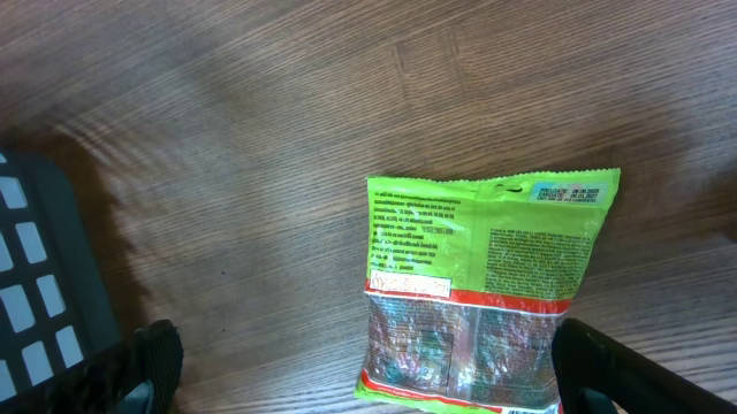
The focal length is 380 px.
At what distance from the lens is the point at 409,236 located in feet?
0.746

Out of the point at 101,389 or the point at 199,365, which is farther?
the point at 199,365

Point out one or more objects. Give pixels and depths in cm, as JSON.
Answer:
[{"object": "green candy bag", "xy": [484, 286], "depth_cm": 22.2}]

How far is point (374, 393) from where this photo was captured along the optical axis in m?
0.255

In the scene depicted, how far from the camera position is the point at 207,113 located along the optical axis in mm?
263

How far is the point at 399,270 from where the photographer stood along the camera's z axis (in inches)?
9.07

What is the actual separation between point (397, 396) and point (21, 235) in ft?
0.857

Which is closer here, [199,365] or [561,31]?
[561,31]

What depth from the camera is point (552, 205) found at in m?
0.214

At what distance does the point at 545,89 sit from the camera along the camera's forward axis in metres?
0.232

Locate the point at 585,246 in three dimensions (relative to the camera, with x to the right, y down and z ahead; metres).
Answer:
(0.125, 0.022, 0.215)

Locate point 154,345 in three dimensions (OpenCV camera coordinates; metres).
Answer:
(-0.049, 0.031, 0.085)

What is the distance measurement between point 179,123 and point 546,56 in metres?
0.251

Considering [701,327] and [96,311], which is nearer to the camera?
[701,327]

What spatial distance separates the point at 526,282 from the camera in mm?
217

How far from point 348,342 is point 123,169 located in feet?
0.691

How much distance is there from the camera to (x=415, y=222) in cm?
22.6

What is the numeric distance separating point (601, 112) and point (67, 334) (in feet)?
1.214
